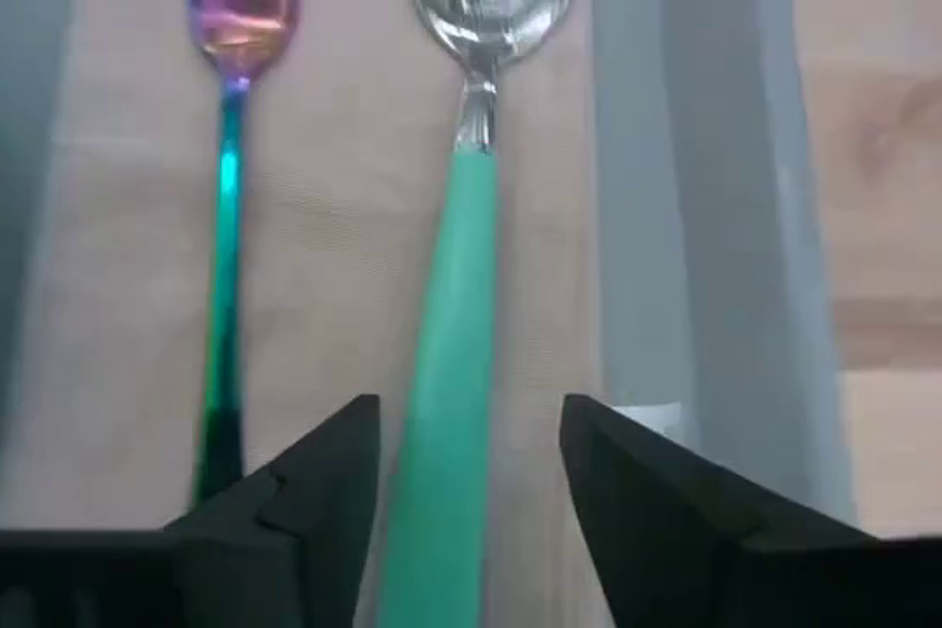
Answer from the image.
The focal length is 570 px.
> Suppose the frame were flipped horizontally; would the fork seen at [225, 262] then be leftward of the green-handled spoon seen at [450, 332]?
no
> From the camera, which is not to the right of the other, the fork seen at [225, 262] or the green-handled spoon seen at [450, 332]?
the fork
